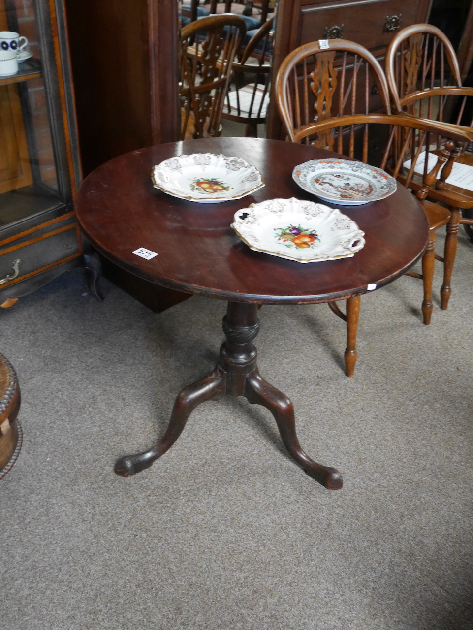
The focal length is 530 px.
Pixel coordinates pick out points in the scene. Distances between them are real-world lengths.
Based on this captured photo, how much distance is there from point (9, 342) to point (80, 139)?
85cm

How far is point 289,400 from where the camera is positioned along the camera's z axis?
1.48m

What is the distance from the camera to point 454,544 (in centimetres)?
141

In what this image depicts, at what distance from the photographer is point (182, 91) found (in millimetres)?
1875

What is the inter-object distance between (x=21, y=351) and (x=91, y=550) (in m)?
0.84

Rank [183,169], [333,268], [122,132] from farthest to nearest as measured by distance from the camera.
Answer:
[122,132], [183,169], [333,268]

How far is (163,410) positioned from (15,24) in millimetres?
1269

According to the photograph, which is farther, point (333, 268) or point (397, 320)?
point (397, 320)

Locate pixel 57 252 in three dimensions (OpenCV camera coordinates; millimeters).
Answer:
(-640, -225, 1907)

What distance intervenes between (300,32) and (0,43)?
106cm

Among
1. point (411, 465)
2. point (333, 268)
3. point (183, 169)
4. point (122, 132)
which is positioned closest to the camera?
point (333, 268)

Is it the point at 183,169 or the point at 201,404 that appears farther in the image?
the point at 201,404

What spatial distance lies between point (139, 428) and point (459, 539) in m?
0.96

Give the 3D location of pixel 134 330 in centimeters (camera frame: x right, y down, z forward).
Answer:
(-39, 6, 203)

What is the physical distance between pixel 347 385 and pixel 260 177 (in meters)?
0.88

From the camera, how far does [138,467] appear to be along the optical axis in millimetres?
1511

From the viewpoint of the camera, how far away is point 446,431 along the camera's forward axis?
1.73m

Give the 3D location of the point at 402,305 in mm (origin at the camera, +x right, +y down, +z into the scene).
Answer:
(714, -39, 2291)

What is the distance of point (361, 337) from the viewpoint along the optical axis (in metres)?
2.10

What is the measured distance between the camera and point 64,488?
1476mm

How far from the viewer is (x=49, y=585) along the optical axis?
1261 mm

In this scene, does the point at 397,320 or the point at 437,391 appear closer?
the point at 437,391

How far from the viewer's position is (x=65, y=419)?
1675 mm
